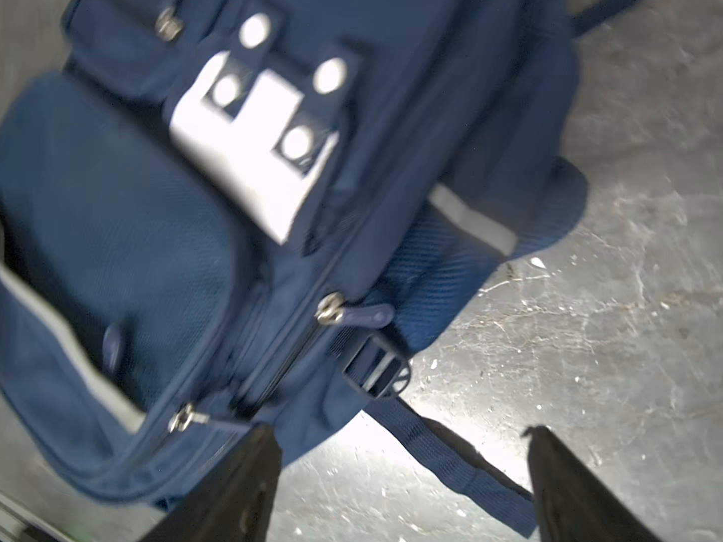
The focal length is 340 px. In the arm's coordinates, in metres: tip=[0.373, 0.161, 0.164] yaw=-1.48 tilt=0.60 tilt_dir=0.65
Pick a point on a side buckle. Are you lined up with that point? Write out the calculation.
Side buckle: at (376, 365)
Spot straight below the gripper: (485, 331)
Error right in the image ≈ -0.048 m
Error up in the image ≈ -0.006 m
Image right, in the arm's axes = (cos(yaw), sin(yaw)) = (cos(-1.48), sin(-1.48)) = (0.091, -0.996)
Image up, in the arm's axes = (-sin(yaw), cos(yaw)) = (0.996, 0.091)
Move = error right · image right + error up · image up = -0.048 · (0.091, -0.996) + (-0.006) · (0.996, 0.091) = (-0.010, 0.047) m
Target = tip + move = (0.373, 0.161) + (-0.010, 0.047) = (0.363, 0.208) m
Distance to move = √((-0.010)² + 0.047²) = 0.048 m
Lined up (within 0.02 m)? 0.048 ≥ 0.02, so no
